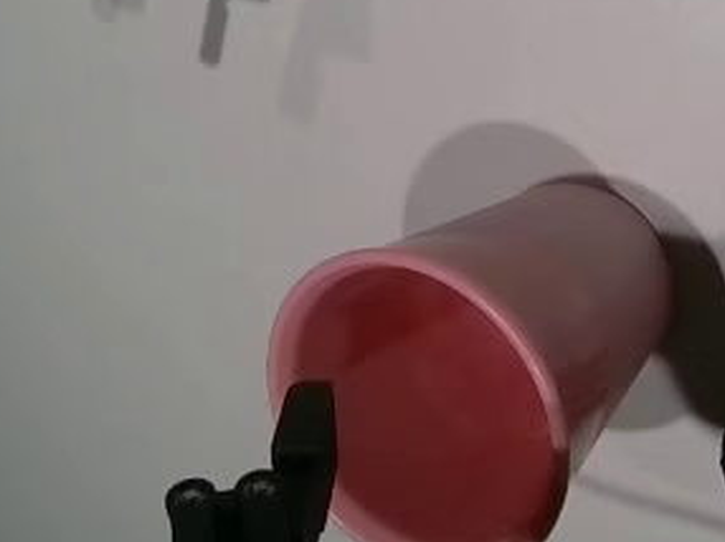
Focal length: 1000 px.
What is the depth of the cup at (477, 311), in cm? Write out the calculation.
True size ≈ 9.4 cm
Edge pixels: (350, 533), (552, 182)
Size in the image = √((552 − 350)² + (533 − 182)²) = 405 px
Distance from the camera = focal length × true size ÷ size in the image = 1000 × 9.4 ÷ 405 = 23.2 cm
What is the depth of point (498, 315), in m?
0.171
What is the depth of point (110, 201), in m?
0.346
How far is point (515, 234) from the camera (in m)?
0.205
